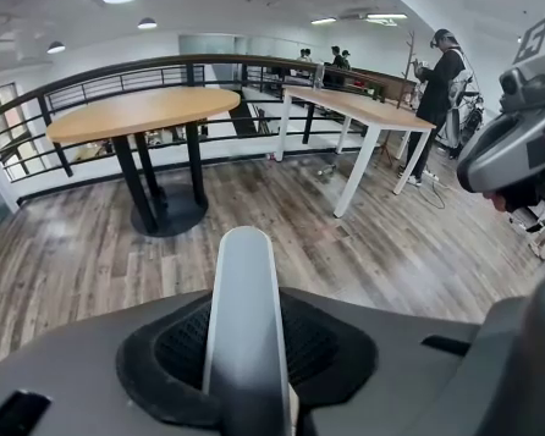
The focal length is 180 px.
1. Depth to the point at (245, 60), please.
Around 122.6 cm.
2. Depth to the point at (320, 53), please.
Around 553.0 cm.
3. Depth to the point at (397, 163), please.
Around 238.5 cm.
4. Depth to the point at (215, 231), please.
Around 111.6 cm.
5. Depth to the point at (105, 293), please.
Around 69.4 cm.
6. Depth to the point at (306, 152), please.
Around 205.7 cm.
